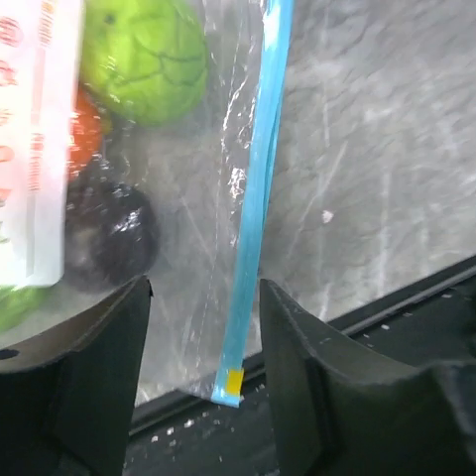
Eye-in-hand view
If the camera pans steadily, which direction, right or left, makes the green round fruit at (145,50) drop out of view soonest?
right
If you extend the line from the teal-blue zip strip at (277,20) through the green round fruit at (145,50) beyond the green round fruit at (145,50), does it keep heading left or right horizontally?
left
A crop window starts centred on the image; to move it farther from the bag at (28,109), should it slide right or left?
right
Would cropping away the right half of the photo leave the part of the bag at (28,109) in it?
yes
